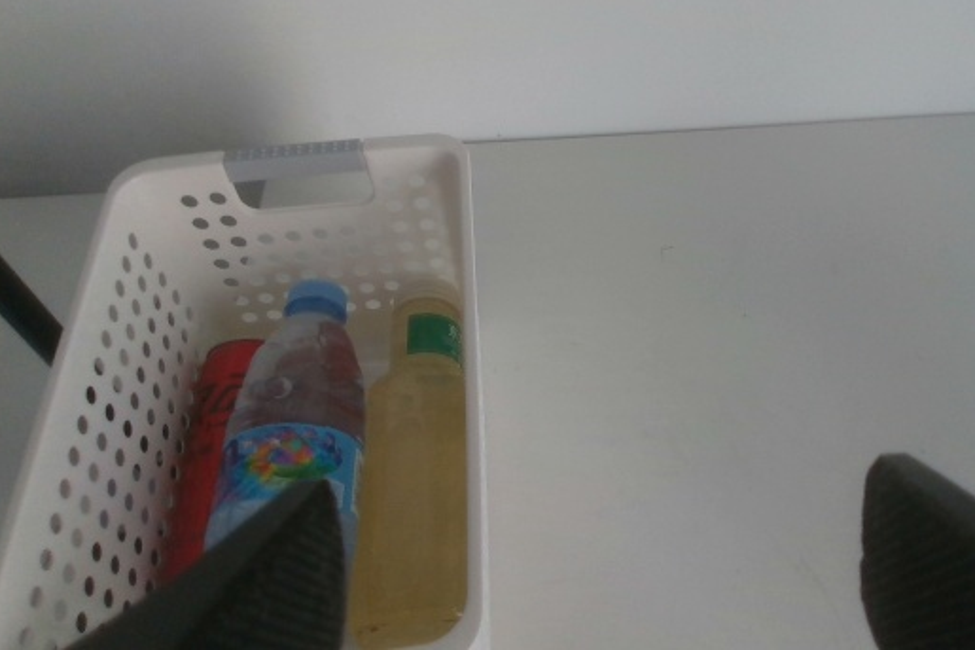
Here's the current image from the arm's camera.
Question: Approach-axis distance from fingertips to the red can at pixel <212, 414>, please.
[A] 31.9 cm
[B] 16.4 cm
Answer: [A] 31.9 cm

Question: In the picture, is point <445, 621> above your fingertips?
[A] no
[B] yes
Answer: [A] no

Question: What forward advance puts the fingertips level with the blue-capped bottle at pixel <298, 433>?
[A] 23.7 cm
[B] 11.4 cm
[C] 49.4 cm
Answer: [A] 23.7 cm

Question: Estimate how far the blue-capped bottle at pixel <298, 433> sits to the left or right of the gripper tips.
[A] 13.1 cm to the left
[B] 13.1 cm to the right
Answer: [A] 13.1 cm to the left

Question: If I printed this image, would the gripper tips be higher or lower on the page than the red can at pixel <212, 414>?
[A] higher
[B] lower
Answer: [B] lower

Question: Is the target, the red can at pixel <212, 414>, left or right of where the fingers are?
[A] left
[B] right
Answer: [A] left

